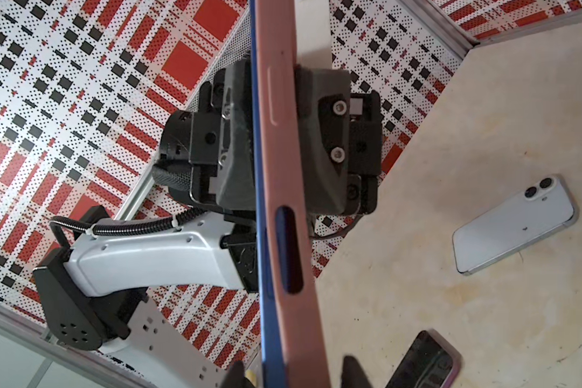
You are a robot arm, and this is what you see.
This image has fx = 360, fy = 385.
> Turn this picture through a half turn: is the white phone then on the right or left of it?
Left.
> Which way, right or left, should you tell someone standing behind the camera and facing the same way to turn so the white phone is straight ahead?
Right.
